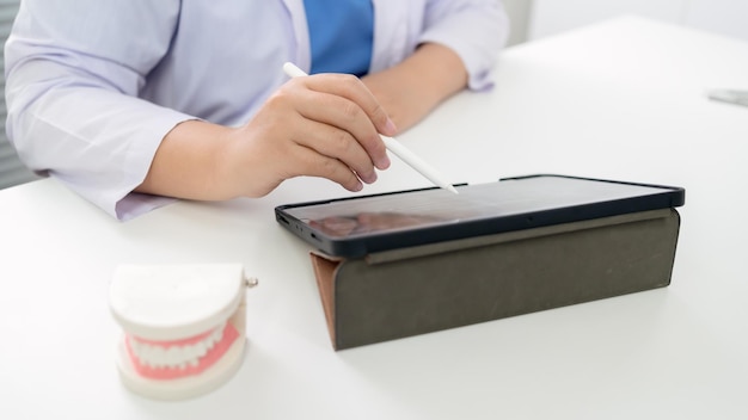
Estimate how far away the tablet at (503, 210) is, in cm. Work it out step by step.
Endpoints: (292, 233), (679, 187)
Real span ≈ 23.1 cm
Apparent span = sqrt((679 - 292)^2 + (233 - 187)^2) = 390 px
Focal length ≈ 750 px
Distance from the camera = focal length * real span / apparent span = 750 * 23.1 / 390 = 44.4 cm
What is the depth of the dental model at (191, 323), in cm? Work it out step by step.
Endpoints: (109, 284), (257, 284)
Real span ≈ 7.1 cm
Apparent span = 257 - 109 = 148 px
Distance from the camera = focal length * real span / apparent span = 750 * 7.1 / 148 = 36.0 cm
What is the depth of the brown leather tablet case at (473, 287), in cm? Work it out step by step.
Endpoints: (320, 301), (674, 257)
Real span ≈ 20.0 cm
Apparent span = sqrt((674 - 320)^2 + (301 - 257)^2) = 357 px
Distance from the camera = focal length * real span / apparent span = 750 * 20.0 / 357 = 42.0 cm
